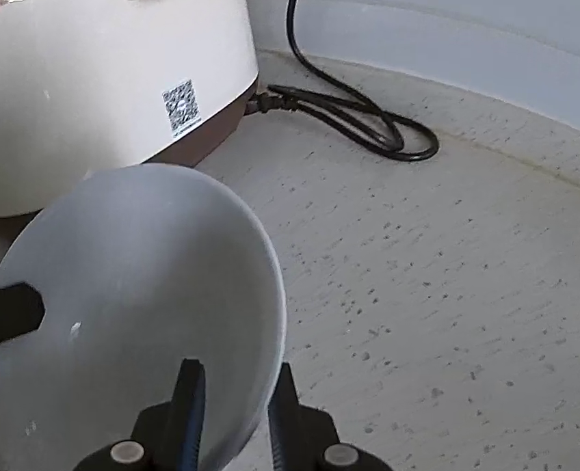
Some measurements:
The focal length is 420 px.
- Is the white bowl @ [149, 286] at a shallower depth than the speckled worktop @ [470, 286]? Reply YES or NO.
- YES
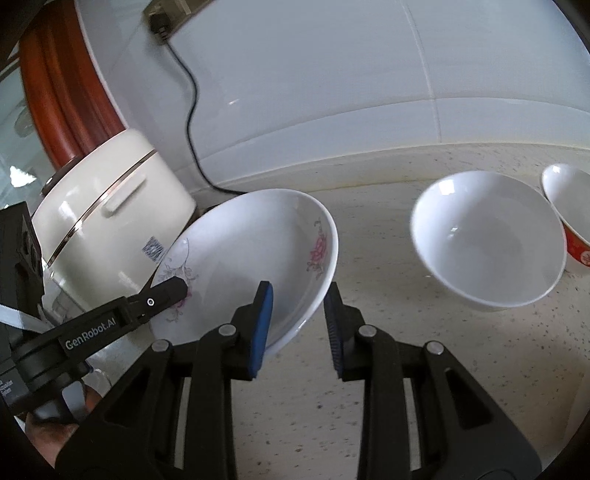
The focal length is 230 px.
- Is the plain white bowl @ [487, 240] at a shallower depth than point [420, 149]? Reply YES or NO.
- YES
